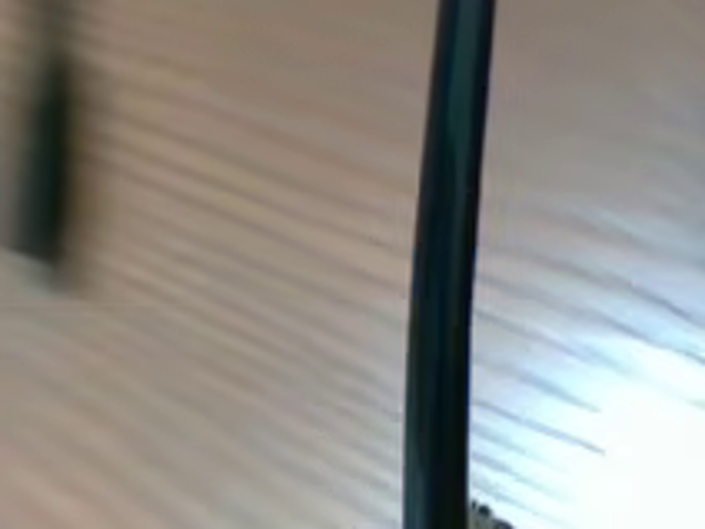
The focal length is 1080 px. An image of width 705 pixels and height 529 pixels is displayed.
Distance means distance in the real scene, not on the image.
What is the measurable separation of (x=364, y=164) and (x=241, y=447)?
53 millimetres

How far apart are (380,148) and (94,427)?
83 mm

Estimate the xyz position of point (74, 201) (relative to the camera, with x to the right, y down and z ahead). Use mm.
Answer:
(-49, -11, 197)

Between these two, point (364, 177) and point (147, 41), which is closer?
point (364, 177)

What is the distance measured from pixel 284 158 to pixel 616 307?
0.058m

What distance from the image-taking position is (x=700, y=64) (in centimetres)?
12.4

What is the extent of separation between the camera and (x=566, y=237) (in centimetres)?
13.8

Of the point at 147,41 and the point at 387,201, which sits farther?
the point at 147,41

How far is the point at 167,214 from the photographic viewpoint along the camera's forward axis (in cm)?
18.2

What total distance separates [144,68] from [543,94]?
75 millimetres

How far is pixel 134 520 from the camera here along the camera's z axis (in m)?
0.196

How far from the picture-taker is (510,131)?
5.54 inches

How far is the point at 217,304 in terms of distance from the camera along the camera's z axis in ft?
0.582

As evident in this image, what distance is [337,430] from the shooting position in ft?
0.540

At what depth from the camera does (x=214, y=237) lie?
0.176 metres

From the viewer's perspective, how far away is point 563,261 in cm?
13.8

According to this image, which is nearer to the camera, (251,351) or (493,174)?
(493,174)

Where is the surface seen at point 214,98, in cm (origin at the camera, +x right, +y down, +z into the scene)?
(-2.2, -2.6, 17.3)

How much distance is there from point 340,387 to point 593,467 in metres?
0.042

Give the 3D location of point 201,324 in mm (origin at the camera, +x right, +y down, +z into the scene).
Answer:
(-25, 10, 180)

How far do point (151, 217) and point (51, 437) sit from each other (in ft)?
0.172
